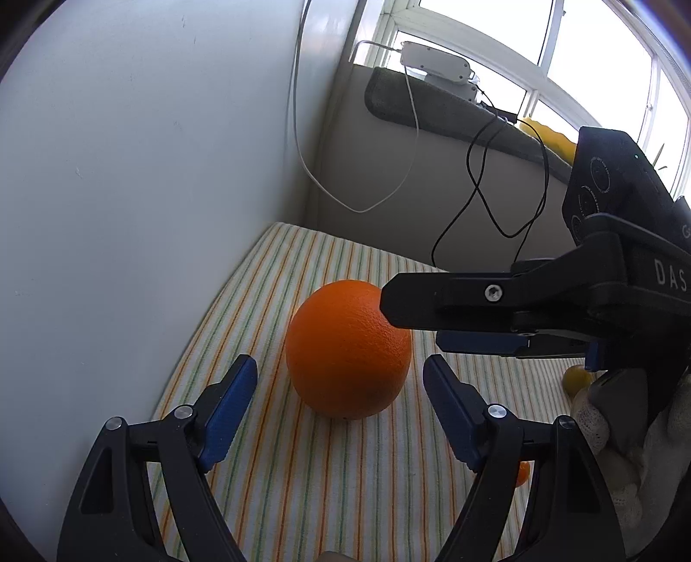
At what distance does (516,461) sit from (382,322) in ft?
0.246

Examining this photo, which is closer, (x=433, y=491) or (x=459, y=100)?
(x=433, y=491)

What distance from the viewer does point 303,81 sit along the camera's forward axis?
186mm

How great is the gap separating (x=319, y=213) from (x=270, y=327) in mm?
324

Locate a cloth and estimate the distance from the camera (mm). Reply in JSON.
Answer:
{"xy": [354, 488], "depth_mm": 104}

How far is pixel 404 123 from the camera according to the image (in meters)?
0.329

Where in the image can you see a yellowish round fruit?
[577, 378]

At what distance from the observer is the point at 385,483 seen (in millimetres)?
109

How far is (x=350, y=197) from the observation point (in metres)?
0.421

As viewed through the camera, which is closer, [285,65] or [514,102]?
[285,65]

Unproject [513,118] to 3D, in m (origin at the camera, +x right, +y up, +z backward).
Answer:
(0.315, 0.307, -0.332)

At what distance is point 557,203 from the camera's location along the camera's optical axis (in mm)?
353

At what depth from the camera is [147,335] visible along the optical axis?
0.311ft

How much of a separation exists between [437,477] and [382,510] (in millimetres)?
37

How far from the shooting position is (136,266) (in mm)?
79

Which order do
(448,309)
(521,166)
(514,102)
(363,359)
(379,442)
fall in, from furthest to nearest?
(514,102)
(521,166)
(379,442)
(363,359)
(448,309)

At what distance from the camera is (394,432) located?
0.132 meters

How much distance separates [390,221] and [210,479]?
429 millimetres

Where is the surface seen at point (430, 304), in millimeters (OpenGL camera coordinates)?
(26, -5, -73)
